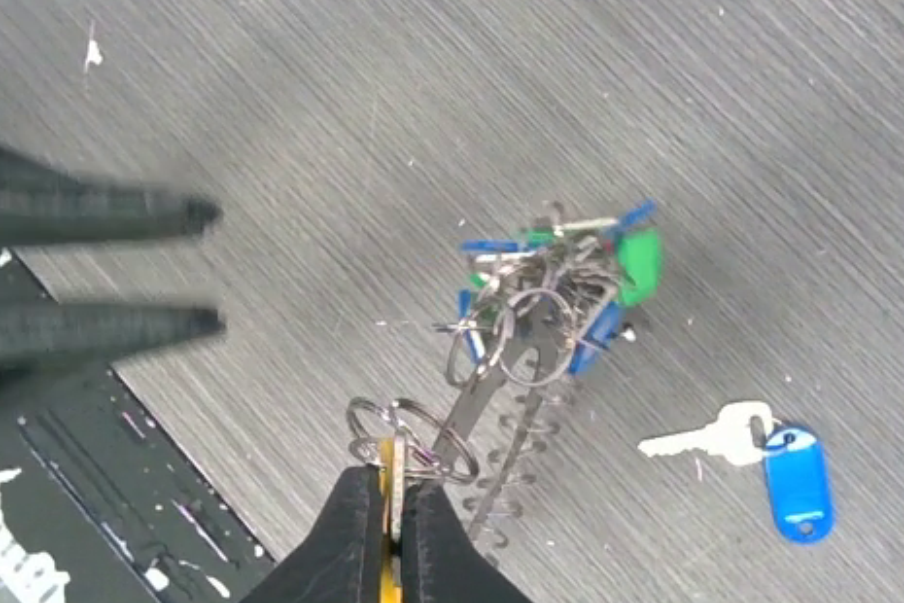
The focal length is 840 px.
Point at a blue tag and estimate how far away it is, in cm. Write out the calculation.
Location: (798, 481)
Endpoints: (787, 427), (808, 544)
Size in the image = √((808 − 787)² + (544 − 427)²) = 119 px
Physical size ≈ 5.0 cm
Depth = focal length × physical size / size in the image = 840 × 5.0 / 119 = 35.3 cm
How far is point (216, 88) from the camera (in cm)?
38.4
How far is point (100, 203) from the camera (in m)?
0.137
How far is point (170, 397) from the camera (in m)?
0.407
